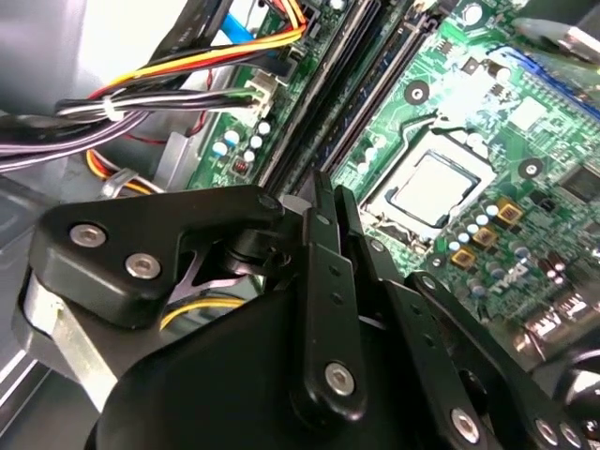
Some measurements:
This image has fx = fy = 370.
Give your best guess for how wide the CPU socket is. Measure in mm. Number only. 61
